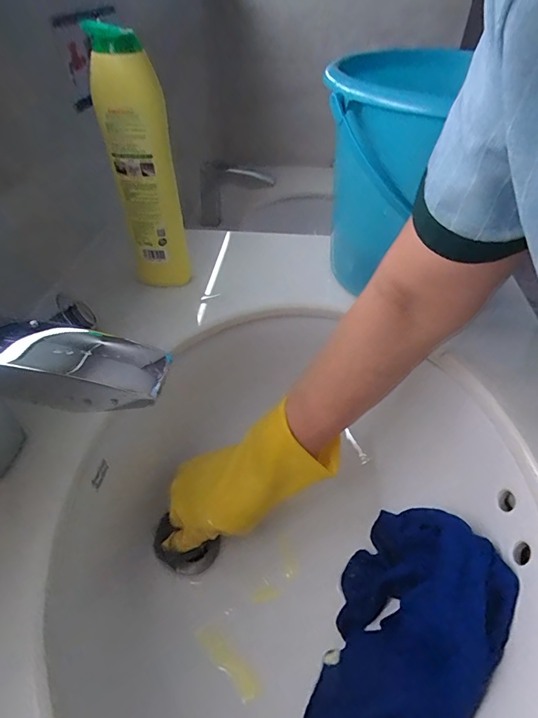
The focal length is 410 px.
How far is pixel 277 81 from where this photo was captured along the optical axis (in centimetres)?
117.0

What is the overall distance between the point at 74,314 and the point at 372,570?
39.9 centimetres

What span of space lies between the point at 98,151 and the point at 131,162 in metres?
0.329

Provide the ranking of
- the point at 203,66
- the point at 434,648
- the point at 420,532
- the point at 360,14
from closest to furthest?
the point at 434,648 → the point at 420,532 → the point at 203,66 → the point at 360,14

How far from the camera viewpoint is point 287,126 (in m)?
1.191

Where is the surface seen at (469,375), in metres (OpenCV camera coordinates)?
(0.202, 0.016, 0.412)

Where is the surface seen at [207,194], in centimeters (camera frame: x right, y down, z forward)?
(-15.3, -40.8, 101.2)

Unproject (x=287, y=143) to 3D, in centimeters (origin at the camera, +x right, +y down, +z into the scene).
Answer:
(5.5, -63.9, 121.1)

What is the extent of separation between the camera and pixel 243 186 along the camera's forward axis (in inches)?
43.74

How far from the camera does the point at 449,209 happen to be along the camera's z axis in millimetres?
268

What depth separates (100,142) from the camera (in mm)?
660

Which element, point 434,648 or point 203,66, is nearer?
point 434,648

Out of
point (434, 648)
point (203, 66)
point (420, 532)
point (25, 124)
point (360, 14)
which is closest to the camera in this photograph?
point (434, 648)

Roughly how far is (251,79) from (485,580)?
1.211m

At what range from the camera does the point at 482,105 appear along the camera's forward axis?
0.221 m

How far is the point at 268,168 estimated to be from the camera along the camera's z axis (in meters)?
1.172

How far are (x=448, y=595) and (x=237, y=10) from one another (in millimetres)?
1258

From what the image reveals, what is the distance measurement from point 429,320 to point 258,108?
102.8cm

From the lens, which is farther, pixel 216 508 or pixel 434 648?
pixel 216 508

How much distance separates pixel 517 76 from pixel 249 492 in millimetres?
365

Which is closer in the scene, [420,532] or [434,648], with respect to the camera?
[434,648]

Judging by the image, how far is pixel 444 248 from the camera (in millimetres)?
296

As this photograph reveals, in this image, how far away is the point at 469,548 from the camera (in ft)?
1.098
